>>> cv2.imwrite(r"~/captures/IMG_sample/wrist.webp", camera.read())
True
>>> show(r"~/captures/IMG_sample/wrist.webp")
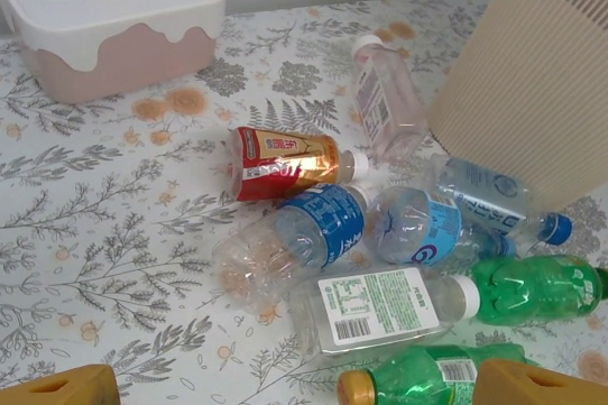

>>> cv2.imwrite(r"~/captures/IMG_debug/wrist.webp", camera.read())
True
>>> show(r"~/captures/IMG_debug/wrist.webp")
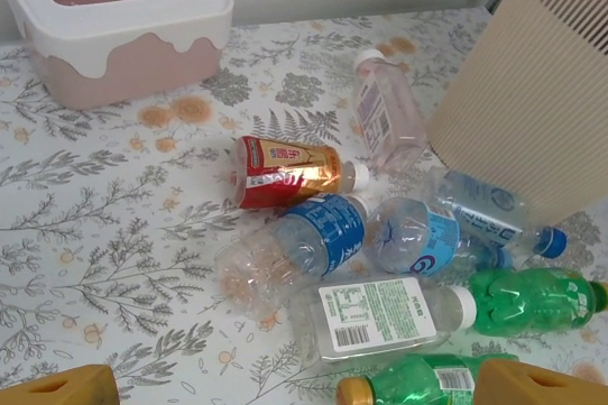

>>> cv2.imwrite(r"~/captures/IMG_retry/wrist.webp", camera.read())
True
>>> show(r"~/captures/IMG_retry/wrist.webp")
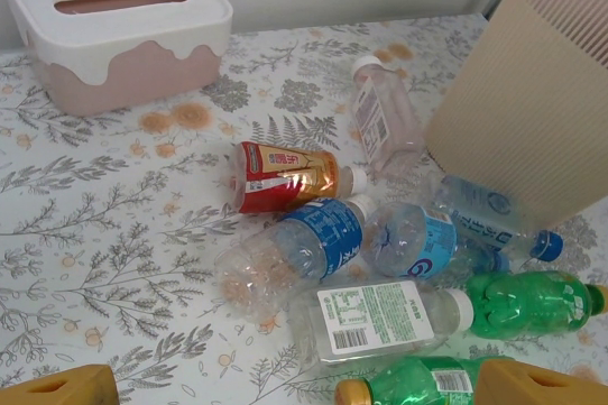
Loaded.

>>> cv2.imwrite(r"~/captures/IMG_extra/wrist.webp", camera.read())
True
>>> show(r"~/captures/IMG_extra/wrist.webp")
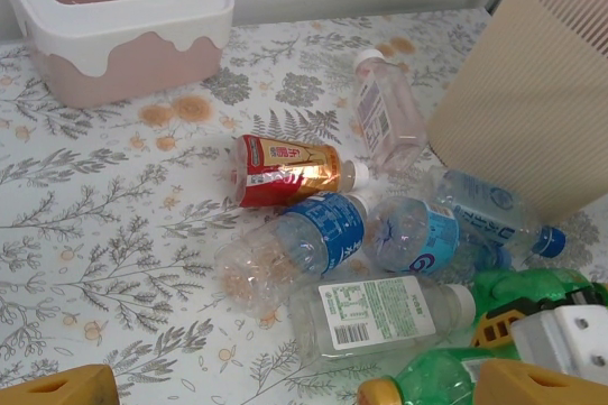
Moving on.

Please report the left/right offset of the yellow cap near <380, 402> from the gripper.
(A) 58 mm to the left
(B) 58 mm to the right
(B) 58 mm to the right
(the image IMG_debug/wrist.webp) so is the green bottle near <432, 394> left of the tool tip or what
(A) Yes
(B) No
(B) No
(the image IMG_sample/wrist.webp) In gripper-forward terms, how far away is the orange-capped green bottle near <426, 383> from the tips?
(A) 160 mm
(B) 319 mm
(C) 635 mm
(A) 160 mm
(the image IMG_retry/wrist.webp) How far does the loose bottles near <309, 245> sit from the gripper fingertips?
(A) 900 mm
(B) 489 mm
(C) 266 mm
(C) 266 mm
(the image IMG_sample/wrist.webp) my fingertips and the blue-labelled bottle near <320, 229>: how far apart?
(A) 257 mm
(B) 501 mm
(A) 257 mm
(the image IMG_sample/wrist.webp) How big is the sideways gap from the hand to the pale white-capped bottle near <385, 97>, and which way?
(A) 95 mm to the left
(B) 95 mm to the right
(B) 95 mm to the right
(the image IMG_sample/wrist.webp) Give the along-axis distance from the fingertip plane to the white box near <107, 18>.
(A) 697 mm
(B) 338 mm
(B) 338 mm
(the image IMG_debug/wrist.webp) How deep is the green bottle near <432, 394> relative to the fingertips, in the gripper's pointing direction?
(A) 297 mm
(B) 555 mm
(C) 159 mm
(C) 159 mm
